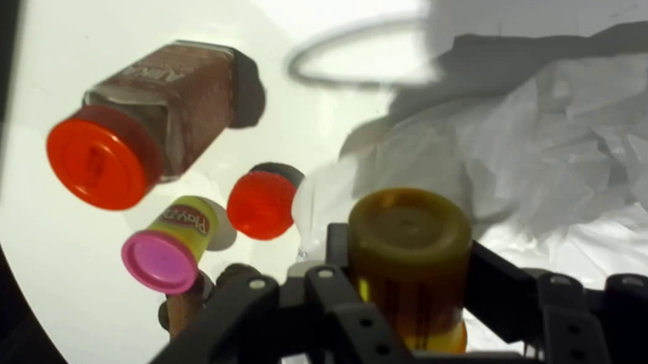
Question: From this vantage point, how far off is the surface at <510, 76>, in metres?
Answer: Close to 0.23m.

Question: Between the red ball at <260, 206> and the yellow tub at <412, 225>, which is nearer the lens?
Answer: Pretty sure it's the yellow tub.

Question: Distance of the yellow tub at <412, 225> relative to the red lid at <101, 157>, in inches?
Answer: Around 5in, point to point.

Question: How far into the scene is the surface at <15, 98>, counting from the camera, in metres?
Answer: Somewhere near 0.31m.

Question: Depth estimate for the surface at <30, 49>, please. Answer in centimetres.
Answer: Close to 28cm.

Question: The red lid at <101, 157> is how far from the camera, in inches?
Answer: Its depth is about 7in.

